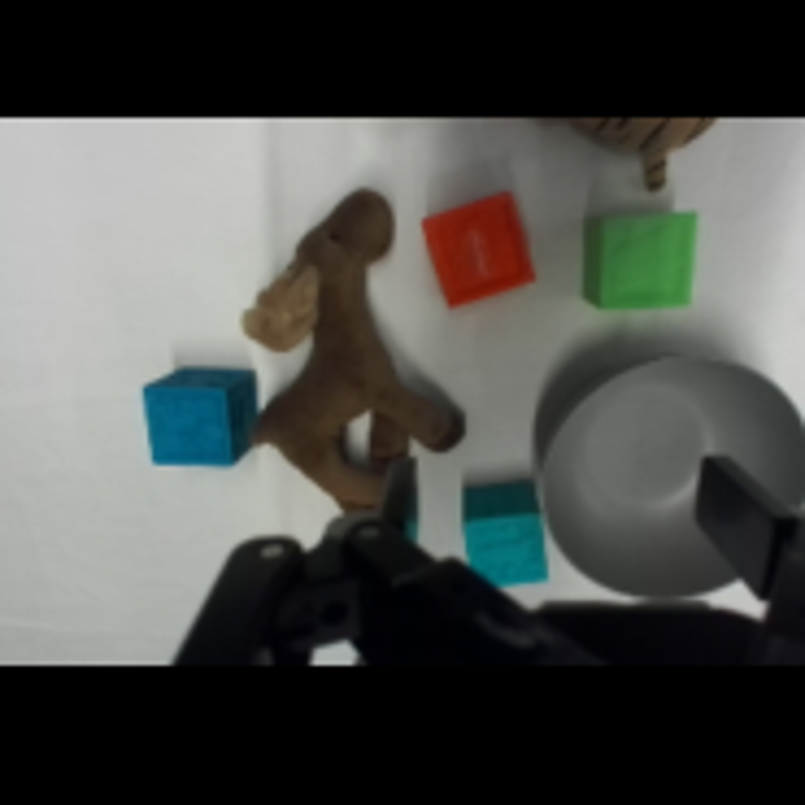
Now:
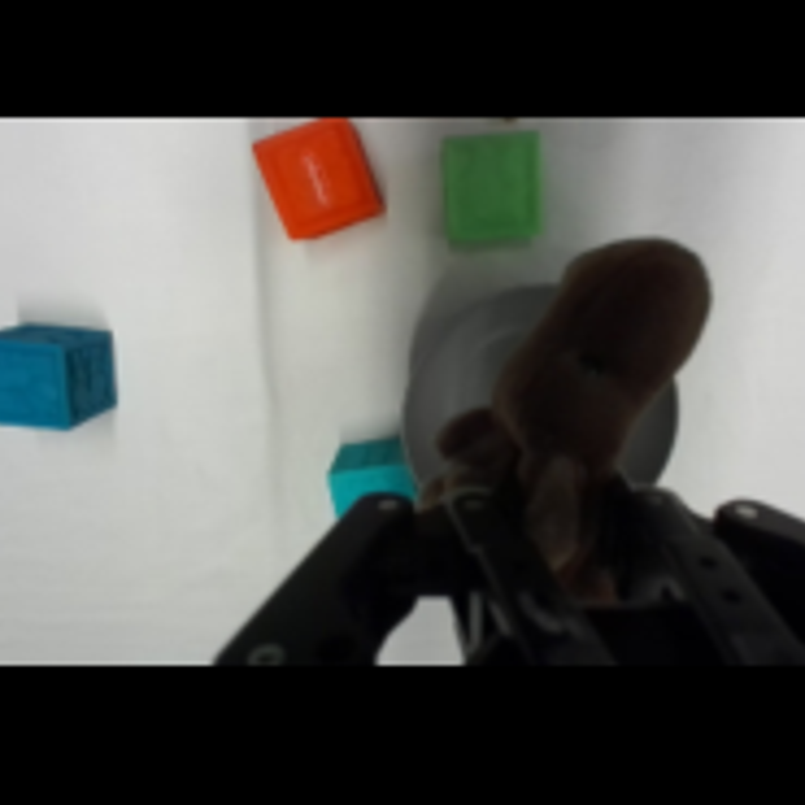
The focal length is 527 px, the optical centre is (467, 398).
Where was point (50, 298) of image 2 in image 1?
[206, 344]
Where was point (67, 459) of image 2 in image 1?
[208, 489]
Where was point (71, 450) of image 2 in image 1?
[213, 482]
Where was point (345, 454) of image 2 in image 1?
[471, 498]
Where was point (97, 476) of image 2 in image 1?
[234, 506]
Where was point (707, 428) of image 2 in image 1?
out of view
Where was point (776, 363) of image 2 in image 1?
out of view
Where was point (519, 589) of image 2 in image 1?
on the gripper
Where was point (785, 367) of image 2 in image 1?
out of view
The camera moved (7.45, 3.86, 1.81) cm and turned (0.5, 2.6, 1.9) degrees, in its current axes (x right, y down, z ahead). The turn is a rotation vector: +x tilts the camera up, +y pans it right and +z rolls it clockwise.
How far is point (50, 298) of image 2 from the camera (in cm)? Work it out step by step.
Match in image 1: (206, 344)
Lens distortion: small
Without the rotation = (206, 344) rotated by (-0.5, -2.6, -1.9) degrees = (174, 357)
Shift in x = 174 − 50 = 124 px
Pixels from centre = 174 − 467 = -293 px
Depth = (focal length × move right − pixels from centre × move ahead) / shift = (527 × 7.45 − (-293) × 1.81) / 124 = (3926.15 − (-530.33)) / 124 = 4456.48 / 124 = 35.9 cm
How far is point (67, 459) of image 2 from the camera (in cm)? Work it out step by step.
Match in image 1: (208, 489)
Lens distortion: small
Without the rotation = (208, 489) rotated by (-0.5, -2.6, -1.9) degrees = (181, 505)
Shift in x = 181 − 67 = 114 px
Pixels from centre = 181 − 467 = -286 px
Depth = (focal length × move right − pixels from centre × move ahead) / shift = (527 × 7.45 − (-286) × 1.81) / 114 = (3926.15 − (-517.66)) / 114 = 4443.81 / 114 = 39.0 cm
